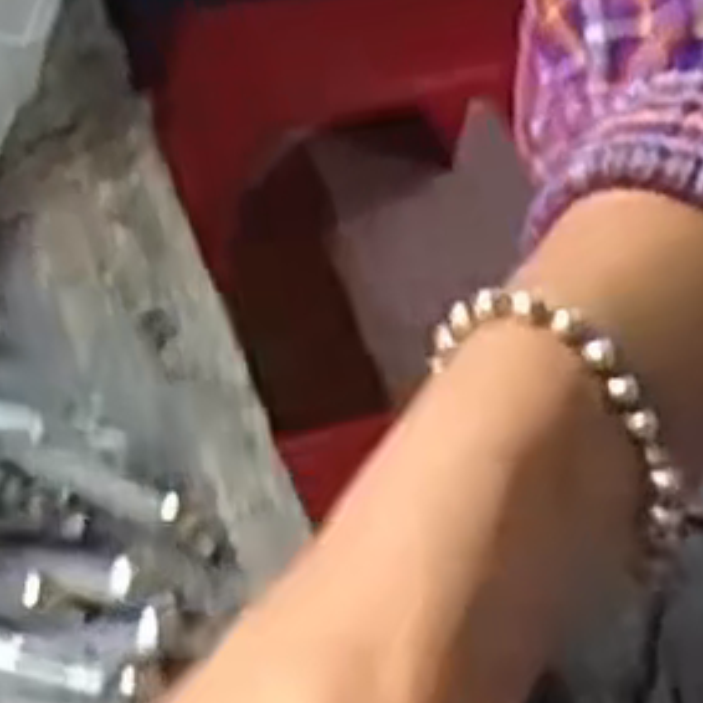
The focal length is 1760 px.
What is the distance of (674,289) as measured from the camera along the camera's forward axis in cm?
29.4

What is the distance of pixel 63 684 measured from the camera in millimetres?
328

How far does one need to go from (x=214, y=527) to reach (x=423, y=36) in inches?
15.35

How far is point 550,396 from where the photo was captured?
268mm

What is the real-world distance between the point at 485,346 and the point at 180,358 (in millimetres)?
129

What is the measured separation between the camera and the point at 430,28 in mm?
715

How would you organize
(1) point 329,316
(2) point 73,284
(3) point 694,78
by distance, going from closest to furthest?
(3) point 694,78 < (2) point 73,284 < (1) point 329,316

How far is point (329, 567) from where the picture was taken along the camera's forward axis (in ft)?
0.82

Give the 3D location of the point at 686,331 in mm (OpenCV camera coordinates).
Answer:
(54, -3, 296)

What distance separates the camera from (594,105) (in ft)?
1.08

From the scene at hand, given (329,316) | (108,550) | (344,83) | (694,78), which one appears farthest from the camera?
(329,316)

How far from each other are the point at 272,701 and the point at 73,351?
0.551 feet

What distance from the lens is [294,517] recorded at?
0.37m

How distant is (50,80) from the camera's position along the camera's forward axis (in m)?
0.41

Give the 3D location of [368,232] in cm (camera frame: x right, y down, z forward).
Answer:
(1.0, -7.6, 114.4)

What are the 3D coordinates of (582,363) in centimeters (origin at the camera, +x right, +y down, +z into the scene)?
(3.5, 0.2, 27.3)

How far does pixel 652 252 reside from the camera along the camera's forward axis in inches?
11.56

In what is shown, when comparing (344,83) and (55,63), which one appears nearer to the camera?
(55,63)

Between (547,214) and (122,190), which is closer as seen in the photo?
(547,214)

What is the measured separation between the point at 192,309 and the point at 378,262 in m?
0.75

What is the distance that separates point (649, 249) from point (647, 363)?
0.061 ft
